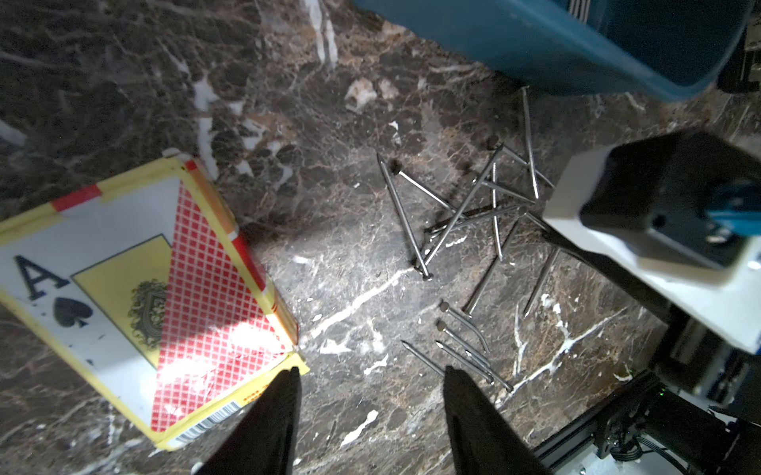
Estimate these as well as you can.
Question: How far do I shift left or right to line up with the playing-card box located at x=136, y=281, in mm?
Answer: left by 85 mm

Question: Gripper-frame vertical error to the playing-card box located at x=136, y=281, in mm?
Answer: up by 30 mm

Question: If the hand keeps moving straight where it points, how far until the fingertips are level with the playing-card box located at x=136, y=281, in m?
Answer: 0.015 m

